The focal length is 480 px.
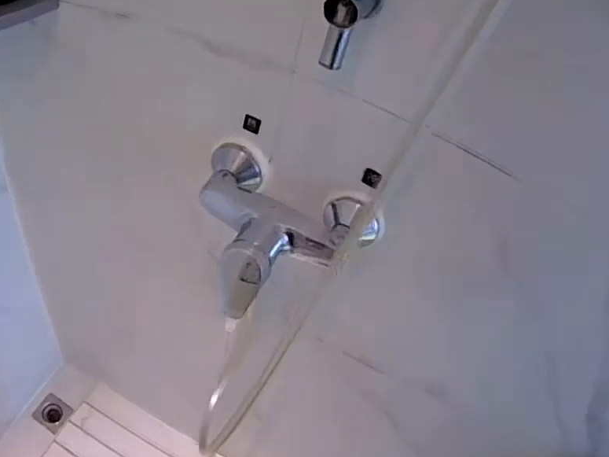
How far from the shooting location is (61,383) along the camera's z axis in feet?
4.273

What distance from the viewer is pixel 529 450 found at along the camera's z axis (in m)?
0.689

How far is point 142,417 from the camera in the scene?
1.292 m

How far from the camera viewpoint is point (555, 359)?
55.6cm

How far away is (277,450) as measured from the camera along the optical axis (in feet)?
3.657

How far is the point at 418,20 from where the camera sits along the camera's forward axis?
369mm

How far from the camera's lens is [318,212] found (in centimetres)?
56.7

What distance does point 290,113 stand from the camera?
0.517 meters
